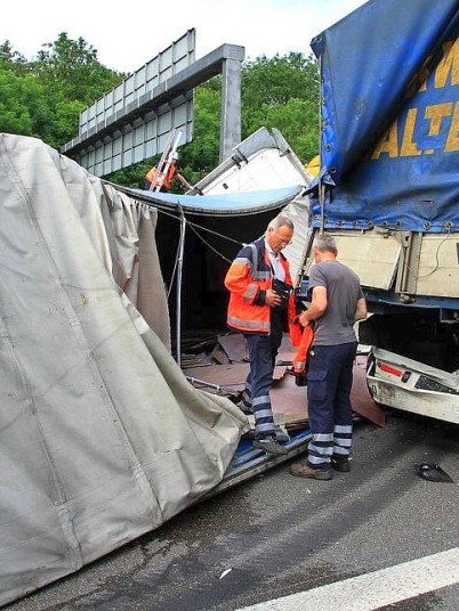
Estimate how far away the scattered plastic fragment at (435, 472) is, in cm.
496.1
